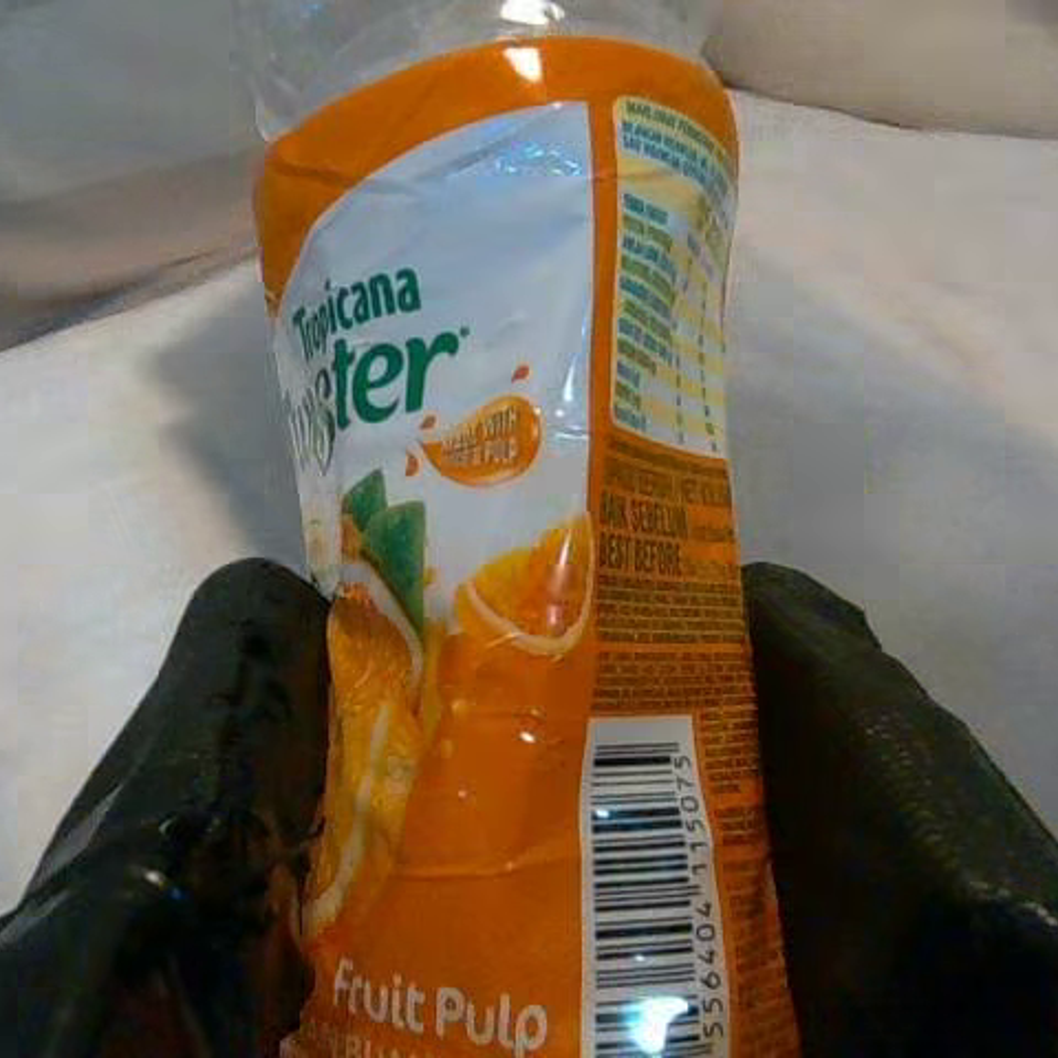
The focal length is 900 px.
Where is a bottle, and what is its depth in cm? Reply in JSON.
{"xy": [510, 554], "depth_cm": 7.2}
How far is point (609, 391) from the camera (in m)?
0.075
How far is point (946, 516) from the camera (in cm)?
18.9
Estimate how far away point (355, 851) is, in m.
0.072
